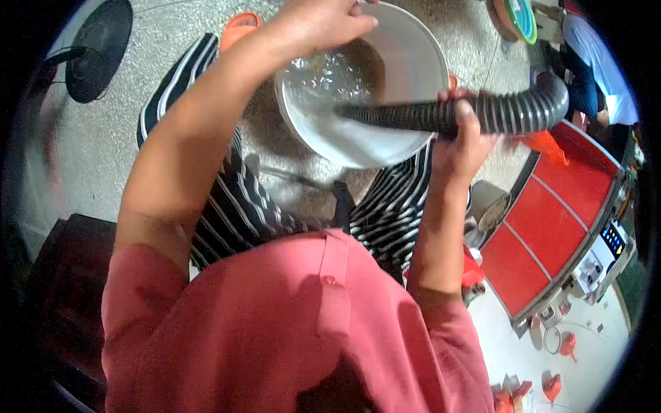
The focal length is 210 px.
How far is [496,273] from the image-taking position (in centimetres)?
149.6

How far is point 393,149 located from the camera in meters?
0.379

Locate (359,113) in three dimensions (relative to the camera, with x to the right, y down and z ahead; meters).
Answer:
(0.072, -0.254, 0.479)

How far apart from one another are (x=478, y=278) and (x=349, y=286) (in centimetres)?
70.4

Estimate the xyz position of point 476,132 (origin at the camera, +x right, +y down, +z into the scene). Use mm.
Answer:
(140, -79, 155)

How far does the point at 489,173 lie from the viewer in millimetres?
955

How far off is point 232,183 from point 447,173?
0.253 metres

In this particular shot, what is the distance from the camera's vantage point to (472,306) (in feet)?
3.882

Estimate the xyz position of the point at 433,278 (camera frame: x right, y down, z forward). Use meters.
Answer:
(0.147, 0.088, 0.264)

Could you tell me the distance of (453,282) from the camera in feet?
0.850

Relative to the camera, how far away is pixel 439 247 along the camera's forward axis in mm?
251

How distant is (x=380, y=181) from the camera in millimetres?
540

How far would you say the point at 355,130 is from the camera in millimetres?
459

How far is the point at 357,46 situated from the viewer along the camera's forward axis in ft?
1.318
